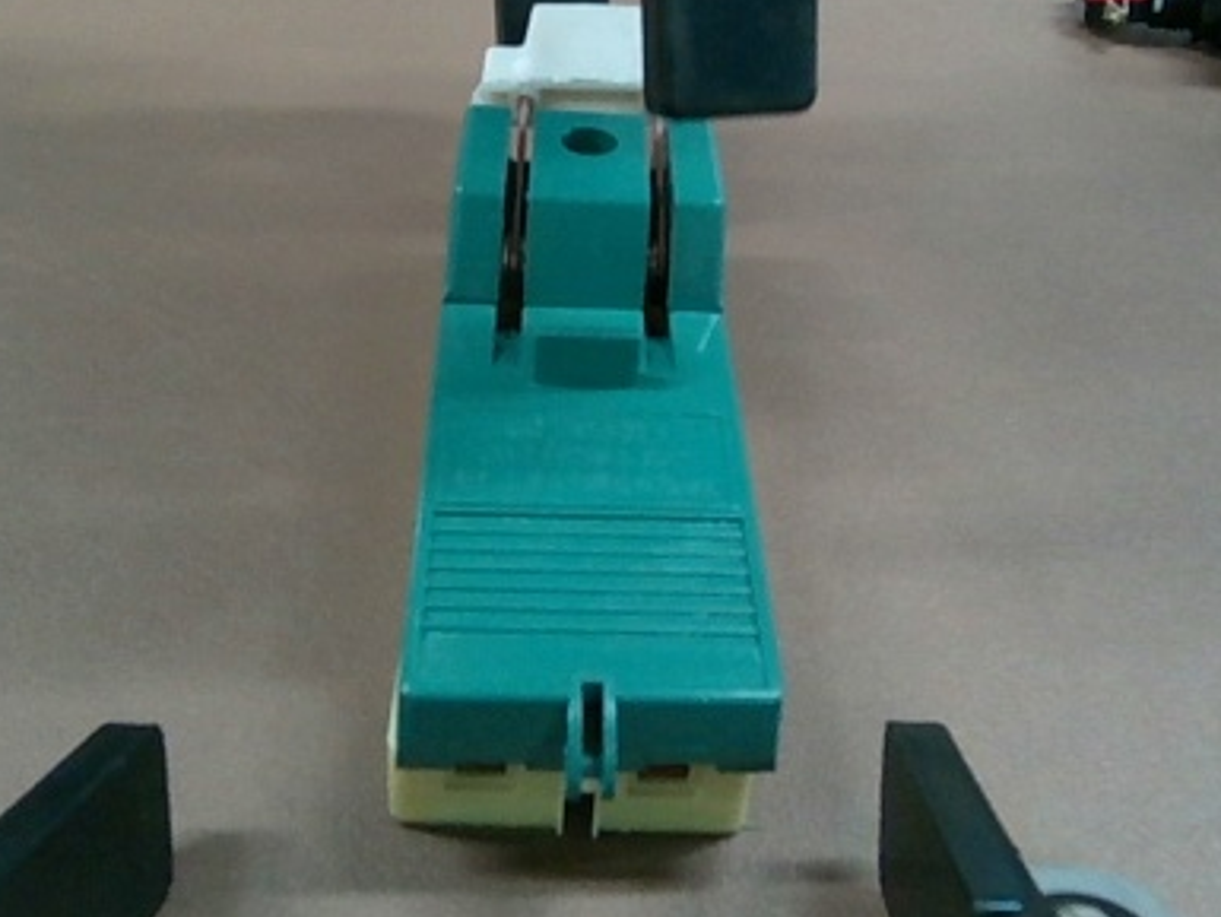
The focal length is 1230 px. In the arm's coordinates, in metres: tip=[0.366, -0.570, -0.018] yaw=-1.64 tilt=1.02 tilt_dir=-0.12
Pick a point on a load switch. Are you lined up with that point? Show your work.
Load switch: at (585, 509)
Where the gripper would land if it went straight down: (525, 792)
Offset right in the picture: about 0.006 m
Offset up in the picture: about 0.015 m
Picture right, in the arm's axes = (cos(yaw), sin(yaw)) = (cos(-1.64), sin(-1.64)) = (-0.069, -0.998)
Picture up, in the arm's axes = (-sin(yaw), cos(yaw)) = (0.998, -0.069)
Move = offset right * picture right + offset up * picture up = 0.006 * (-0.069, -0.998) + 0.015 * (0.998, -0.069) = (0.015, -0.007) m
Goal = tip + move = (0.366, -0.570) + (0.015, -0.007) = (0.381, -0.577) m
Distance to move = sqrt(0.015^2 + (-0.007)^2) = 0.017 m
Lined up (within 0.02 m)? 0.017 < 0.02, so yes
